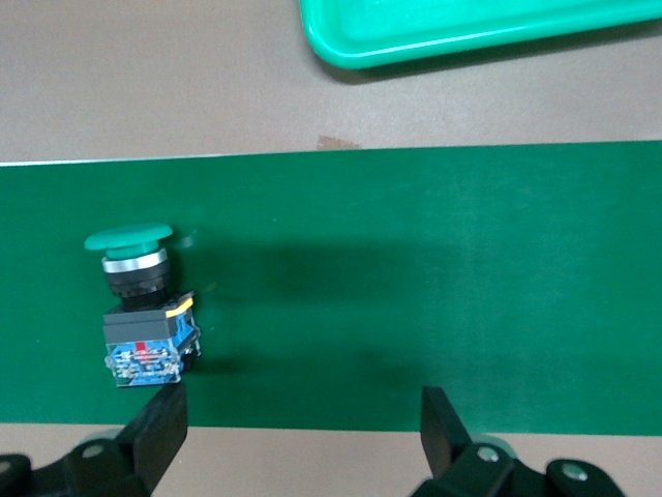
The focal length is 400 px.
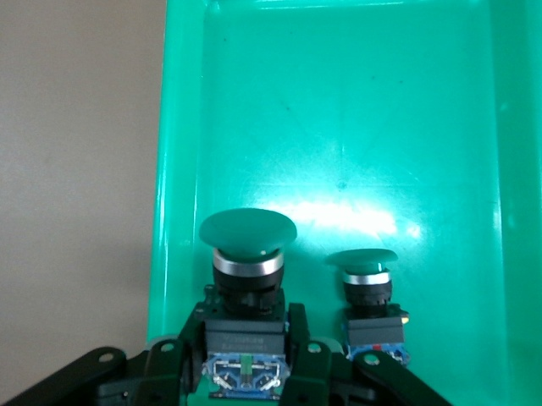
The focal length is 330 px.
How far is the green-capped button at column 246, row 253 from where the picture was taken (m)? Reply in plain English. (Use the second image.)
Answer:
Close to 0.130 m.
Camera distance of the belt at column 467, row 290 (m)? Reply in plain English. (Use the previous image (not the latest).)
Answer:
Estimated at 0.198 m.
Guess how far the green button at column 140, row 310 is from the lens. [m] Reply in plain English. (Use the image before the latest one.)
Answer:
I'd estimate 0.178 m.
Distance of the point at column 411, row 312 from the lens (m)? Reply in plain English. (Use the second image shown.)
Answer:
Depth: 0.218 m.
